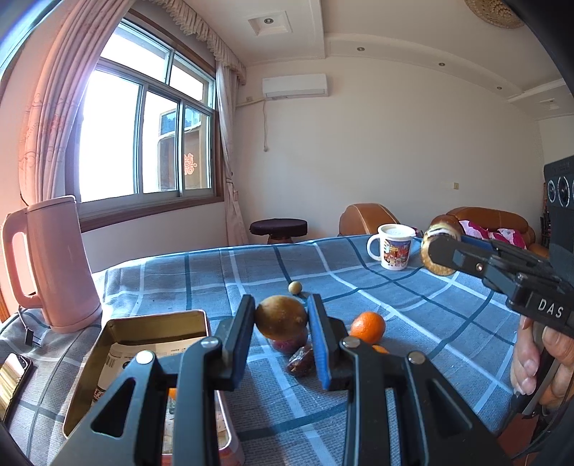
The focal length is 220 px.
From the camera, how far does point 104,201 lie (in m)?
0.967

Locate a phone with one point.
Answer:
(12,374)

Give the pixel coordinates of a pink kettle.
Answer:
(57, 265)

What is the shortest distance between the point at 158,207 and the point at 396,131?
265.3cm

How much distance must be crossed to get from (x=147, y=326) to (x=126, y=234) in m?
1.176

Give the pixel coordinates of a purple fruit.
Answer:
[289, 345]

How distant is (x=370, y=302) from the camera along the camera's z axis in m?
0.356

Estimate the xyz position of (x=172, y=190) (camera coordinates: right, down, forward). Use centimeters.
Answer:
(-92.1, -46.4, 166.7)

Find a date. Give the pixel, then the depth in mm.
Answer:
(301, 363), 200 mm

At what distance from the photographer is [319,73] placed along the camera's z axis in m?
2.108

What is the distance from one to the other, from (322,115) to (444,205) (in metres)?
1.928

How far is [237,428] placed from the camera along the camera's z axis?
5.63 inches

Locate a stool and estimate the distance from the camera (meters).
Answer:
(278, 229), 2.155 meters

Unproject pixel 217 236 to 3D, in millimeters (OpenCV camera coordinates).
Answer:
(-690, -102, 2337)

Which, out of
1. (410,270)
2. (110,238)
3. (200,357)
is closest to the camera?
(200,357)

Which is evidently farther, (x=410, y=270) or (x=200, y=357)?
(x=410, y=270)

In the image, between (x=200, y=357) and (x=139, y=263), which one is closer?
(x=200, y=357)

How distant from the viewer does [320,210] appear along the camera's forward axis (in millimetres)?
2582

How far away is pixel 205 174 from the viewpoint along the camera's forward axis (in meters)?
2.241

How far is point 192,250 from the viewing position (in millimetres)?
1869

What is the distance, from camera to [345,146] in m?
2.320

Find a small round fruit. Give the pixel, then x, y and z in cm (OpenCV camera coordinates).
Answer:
(295, 287), at (2.7, 8.0, 40.9)

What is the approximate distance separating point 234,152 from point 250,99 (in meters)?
0.761
